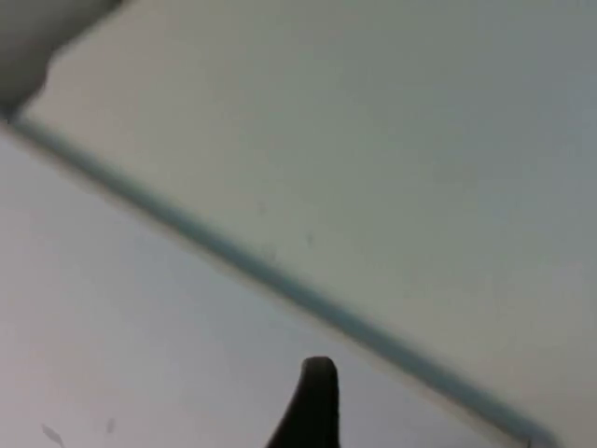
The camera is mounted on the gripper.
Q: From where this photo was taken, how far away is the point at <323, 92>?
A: Roughly 23.0 in.
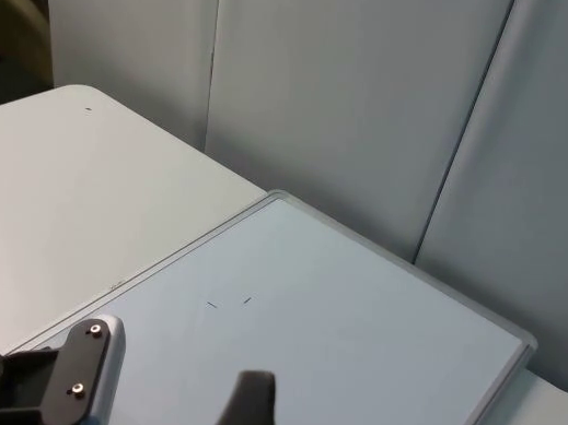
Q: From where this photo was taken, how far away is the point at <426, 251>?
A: Roughly 33.8 in.
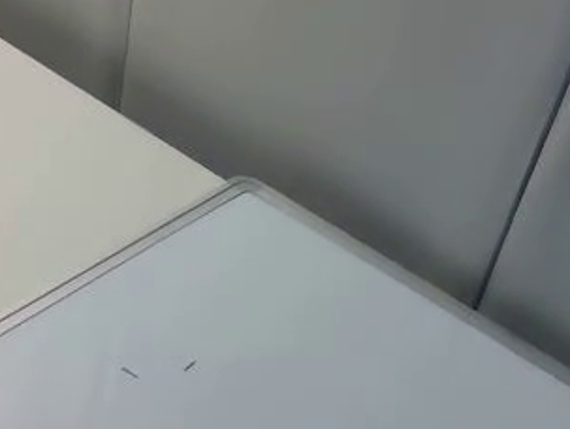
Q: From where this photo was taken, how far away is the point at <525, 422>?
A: Roughly 30.3 in.
